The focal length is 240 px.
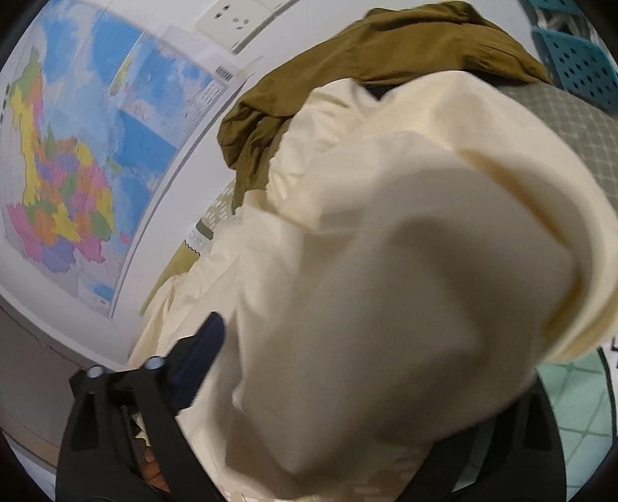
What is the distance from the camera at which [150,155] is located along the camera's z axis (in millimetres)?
327

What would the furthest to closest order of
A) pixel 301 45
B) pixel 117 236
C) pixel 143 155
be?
pixel 117 236 > pixel 143 155 > pixel 301 45

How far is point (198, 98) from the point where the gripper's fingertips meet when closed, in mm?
351

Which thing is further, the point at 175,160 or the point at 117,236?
the point at 117,236

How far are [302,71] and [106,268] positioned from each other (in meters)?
0.69

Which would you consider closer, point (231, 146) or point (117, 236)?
point (231, 146)

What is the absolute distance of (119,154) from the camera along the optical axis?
0.31 meters

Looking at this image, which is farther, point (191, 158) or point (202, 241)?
point (202, 241)

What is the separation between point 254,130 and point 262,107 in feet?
0.12

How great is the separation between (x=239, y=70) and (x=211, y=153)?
0.14m

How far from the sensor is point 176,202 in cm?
40.3

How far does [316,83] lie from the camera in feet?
0.57

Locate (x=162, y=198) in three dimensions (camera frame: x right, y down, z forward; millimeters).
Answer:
(-285, -100, 391)

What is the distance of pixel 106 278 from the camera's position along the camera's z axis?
0.53 m

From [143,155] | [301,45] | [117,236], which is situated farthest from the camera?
[117,236]

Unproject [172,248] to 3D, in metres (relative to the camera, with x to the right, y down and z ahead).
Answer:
(-0.314, -0.004, 0.481)

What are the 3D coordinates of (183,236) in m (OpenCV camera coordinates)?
(-0.270, -0.031, 0.460)

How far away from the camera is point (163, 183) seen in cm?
37.0

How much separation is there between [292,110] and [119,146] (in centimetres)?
34.1

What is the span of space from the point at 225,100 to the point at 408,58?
10.73 inches

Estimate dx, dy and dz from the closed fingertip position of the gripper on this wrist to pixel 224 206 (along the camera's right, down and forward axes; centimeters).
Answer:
(-15.1, -11.5, 26.7)

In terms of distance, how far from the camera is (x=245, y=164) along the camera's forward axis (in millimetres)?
276

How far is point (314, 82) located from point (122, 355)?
1.50m

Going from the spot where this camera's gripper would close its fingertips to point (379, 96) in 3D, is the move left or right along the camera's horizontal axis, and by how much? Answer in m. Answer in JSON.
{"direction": "right", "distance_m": 0.052}

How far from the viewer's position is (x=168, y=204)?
1.319 ft

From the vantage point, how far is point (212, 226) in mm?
424
